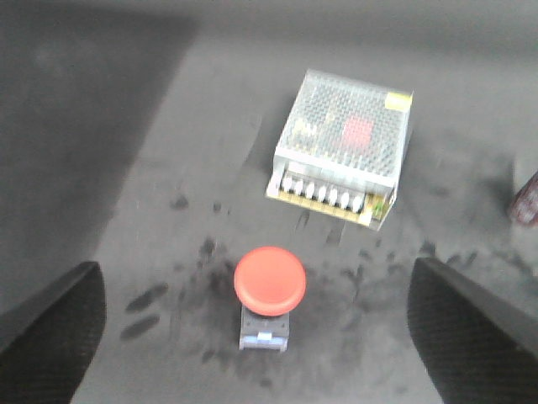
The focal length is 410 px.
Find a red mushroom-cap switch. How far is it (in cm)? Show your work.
Position in the image: (270, 279)
Edges: (234, 281), (305, 281)
Apparent size = 305 − 234 = 71 px
Real size ≈ 3.8 cm
Distance = focal length × real size / apparent size = 410 × 3.8 / 71 = 21.9 cm
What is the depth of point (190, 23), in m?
0.50
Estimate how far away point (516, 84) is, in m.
0.46
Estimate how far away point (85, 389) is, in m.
0.26
